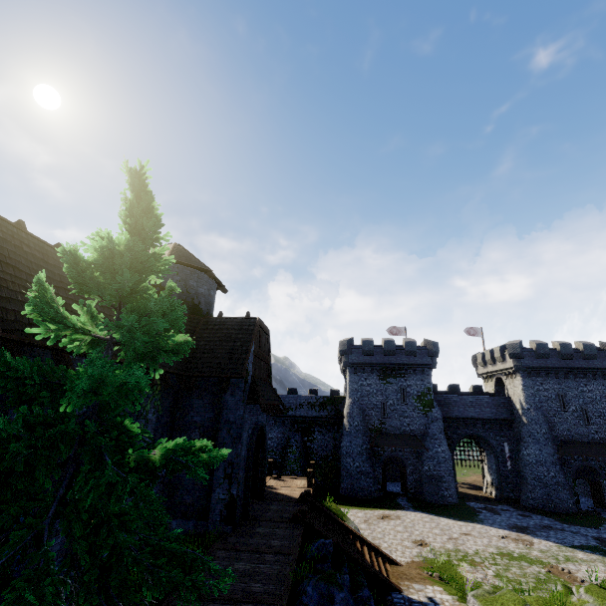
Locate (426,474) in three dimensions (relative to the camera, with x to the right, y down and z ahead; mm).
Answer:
(13213, 18489, 34412)

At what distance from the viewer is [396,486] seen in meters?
39.6

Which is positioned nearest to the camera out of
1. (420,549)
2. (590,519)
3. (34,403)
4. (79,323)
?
(34,403)

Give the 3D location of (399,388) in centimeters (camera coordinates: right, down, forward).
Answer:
(1139, 1012, 3787)

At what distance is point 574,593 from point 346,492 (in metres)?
25.1

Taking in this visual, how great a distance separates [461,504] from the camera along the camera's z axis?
1302 inches

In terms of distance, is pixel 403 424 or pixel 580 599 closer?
pixel 580 599

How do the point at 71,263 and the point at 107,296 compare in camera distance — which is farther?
the point at 107,296

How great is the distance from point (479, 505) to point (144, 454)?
39487 mm

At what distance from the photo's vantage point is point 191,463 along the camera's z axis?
485cm

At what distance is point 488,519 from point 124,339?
35.5 meters

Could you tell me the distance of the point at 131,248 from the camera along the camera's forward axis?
557 centimetres

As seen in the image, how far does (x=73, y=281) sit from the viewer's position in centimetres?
588

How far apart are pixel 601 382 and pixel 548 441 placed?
9628mm

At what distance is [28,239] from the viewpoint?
8625mm

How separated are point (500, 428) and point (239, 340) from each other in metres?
37.7

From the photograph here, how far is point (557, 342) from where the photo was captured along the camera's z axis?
37.2m

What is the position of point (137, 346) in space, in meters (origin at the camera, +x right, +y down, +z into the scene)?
(-2.89, 0.76, 5.55)

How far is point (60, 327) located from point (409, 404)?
3773cm

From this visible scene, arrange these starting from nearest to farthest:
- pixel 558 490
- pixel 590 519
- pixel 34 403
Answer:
1. pixel 34 403
2. pixel 590 519
3. pixel 558 490

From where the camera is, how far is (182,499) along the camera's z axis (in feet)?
42.7

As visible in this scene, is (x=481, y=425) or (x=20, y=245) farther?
(x=481, y=425)

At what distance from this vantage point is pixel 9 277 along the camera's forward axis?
23.4ft
